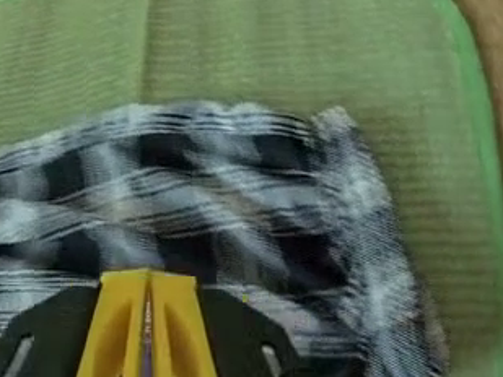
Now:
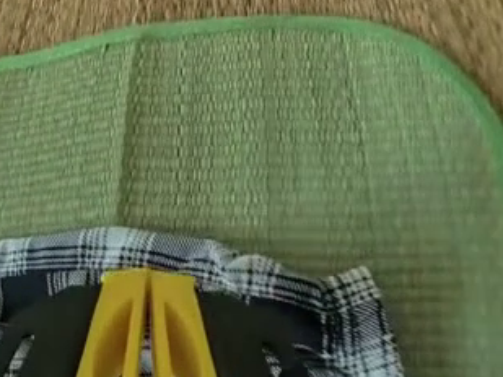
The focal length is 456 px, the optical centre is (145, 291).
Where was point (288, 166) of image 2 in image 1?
[279, 39]
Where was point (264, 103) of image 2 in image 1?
out of view
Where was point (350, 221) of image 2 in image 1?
[329, 76]
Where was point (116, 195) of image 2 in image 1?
[140, 68]
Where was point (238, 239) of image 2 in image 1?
[238, 91]
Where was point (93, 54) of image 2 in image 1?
out of view
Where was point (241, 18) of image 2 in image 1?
out of view
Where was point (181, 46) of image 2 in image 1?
out of view
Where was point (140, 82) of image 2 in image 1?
out of view
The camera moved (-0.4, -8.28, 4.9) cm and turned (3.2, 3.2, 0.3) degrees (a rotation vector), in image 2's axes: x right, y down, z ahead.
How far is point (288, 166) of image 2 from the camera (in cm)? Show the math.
In image 1: (279, 39)
Lens distortion: too large to triangulate
Estimated depth ≈ 22.7 cm
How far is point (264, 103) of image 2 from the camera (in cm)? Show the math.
In image 1: out of view, so can't triangulate
Estimated depth ≈ 24.0 cm
